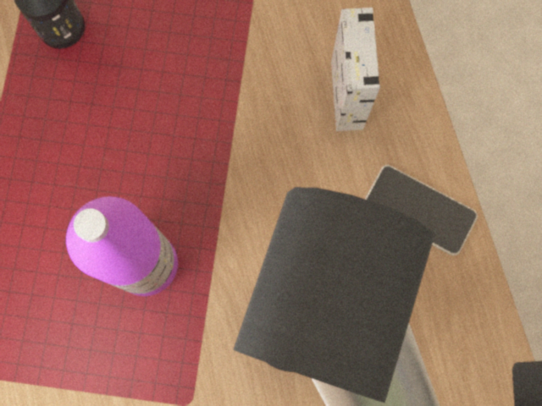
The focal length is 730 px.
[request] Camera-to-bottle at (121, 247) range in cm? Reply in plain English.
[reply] I'd estimate 73.4 centimeters.
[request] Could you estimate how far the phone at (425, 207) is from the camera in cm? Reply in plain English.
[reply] I'd estimate 100.3 centimeters.
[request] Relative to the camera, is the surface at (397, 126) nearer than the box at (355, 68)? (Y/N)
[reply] N.
